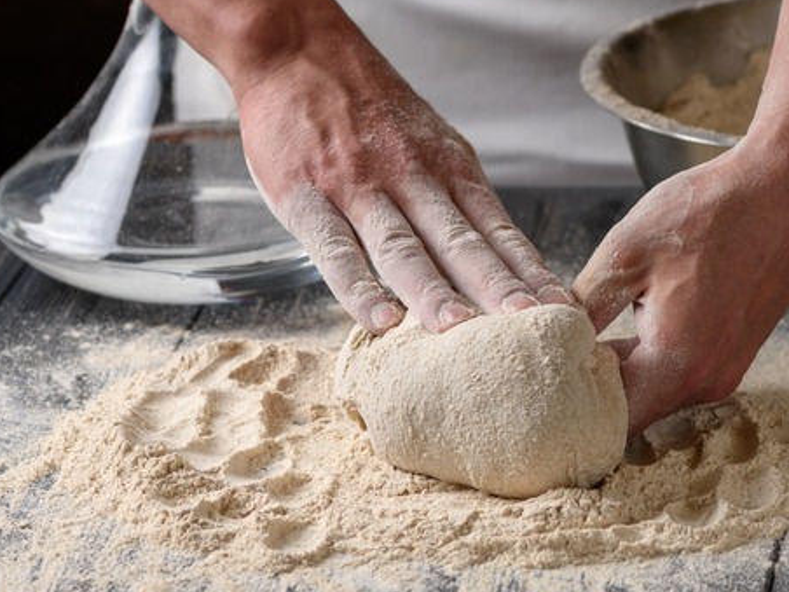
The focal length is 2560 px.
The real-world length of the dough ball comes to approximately 0.5 ft.
